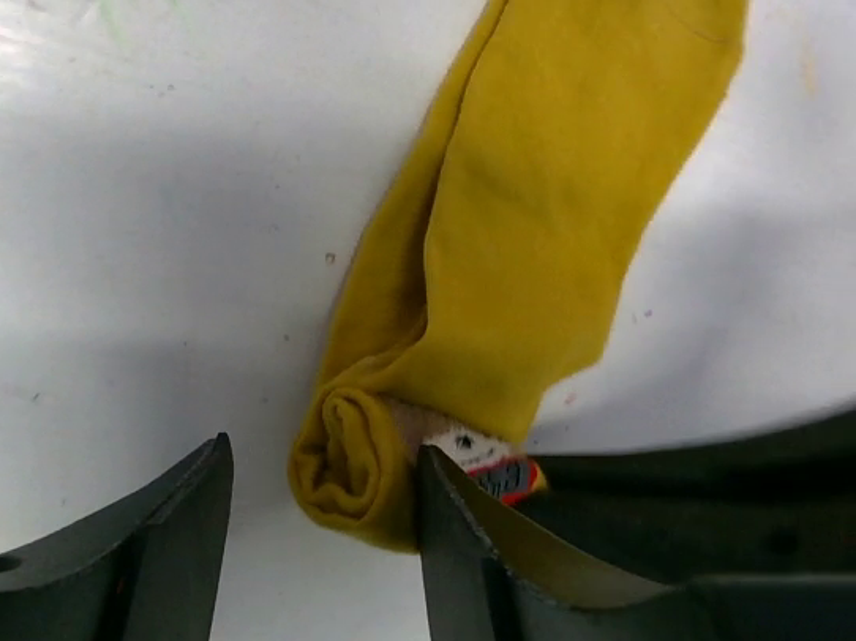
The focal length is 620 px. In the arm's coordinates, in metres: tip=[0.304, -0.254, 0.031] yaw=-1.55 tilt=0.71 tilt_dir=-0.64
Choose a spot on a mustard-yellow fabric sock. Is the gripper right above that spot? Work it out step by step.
Mustard-yellow fabric sock: at (574, 106)
Going straight down, the gripper lands at: (323, 456)
Error right in the picture ≈ 0.081 m
Error up in the picture ≈ 0.082 m
Picture right, in the arm's axes = (cos(yaw), sin(yaw)) = (cos(-1.55), sin(-1.55)) = (0.021, -1.000)
Picture up, in the arm's axes = (-sin(yaw), cos(yaw)) = (1.000, 0.021)
Move = error right × picture right + error up × picture up = 0.081 × (0.021, -1.000) + 0.082 × (1.000, 0.021) = (0.084, -0.079) m
Goal = tip + move = (0.304, -0.254) + (0.084, -0.079) = (0.388, -0.333) m
Length of the move = √(0.084² + (-0.079)²) = 0.115 m
Lined up (within 0.02 m)? 0.115 ≥ 0.02, so no
